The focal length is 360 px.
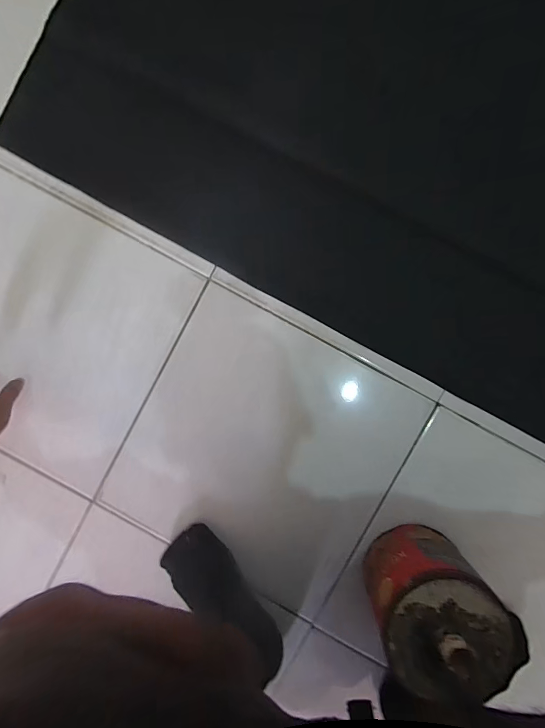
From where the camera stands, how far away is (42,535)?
57.3 centimetres

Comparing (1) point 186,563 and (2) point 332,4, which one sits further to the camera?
(2) point 332,4

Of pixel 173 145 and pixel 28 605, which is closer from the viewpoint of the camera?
pixel 28 605

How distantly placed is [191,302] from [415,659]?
535mm

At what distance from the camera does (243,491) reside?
566 millimetres

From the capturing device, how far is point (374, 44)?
728 millimetres

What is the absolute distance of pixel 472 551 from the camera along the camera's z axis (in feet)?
1.849

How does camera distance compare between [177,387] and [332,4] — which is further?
[332,4]

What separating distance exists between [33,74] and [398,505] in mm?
853

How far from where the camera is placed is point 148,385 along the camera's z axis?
566mm

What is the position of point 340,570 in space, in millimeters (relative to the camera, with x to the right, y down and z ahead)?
(104, 316, 556)

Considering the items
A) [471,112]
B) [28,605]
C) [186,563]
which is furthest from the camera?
[471,112]

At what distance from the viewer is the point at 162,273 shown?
1.820ft

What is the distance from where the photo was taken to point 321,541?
0.560 meters

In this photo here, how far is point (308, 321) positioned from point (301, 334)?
2.3 cm

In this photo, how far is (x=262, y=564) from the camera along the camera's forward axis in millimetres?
559

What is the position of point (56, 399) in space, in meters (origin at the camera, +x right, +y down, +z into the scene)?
(-0.338, 0.056, 0.568)

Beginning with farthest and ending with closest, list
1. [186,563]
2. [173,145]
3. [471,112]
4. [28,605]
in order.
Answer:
[471,112]
[173,145]
[186,563]
[28,605]

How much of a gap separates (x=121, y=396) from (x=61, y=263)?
0.225 meters

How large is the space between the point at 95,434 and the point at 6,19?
2.166 ft

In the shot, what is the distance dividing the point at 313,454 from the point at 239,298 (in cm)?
26.4

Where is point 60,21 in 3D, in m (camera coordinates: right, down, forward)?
(-0.317, -0.513, 0.542)

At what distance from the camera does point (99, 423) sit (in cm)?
56.9
